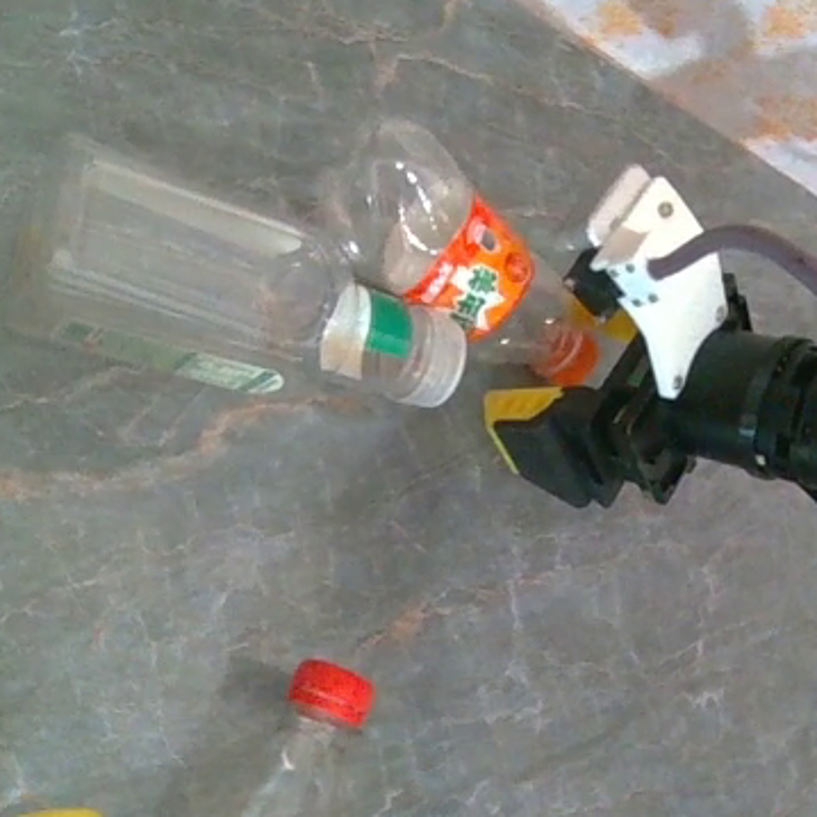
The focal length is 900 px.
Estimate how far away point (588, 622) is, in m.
0.461
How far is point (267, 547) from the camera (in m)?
0.355
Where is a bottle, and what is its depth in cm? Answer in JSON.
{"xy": [146, 271], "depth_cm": 28.8}
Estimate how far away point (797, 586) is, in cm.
58.2
